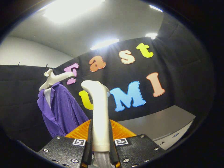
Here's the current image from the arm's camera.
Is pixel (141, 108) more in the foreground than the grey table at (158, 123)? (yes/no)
no
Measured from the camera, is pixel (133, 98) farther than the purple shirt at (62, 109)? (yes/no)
yes
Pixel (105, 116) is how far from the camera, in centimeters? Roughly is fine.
about 11 cm
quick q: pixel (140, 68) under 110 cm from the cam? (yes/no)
yes
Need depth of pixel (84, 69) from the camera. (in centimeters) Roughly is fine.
about 100 cm
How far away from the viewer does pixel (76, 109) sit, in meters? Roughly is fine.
about 0.35 m
